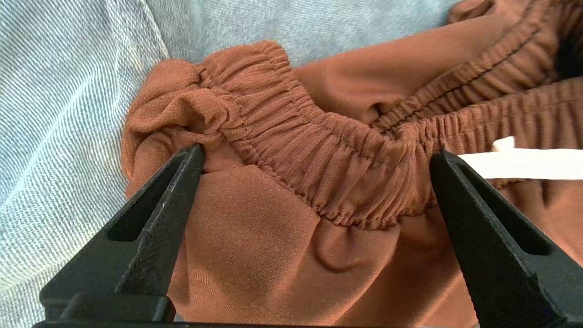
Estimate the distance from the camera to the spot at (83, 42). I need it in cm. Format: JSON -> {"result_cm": 12.9}
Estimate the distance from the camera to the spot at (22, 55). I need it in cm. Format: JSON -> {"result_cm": 12.2}
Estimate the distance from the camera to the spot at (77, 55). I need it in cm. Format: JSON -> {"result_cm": 13.0}
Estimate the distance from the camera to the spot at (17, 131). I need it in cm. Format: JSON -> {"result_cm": 12.6}
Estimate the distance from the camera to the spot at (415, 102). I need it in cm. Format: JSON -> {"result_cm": 15.5}
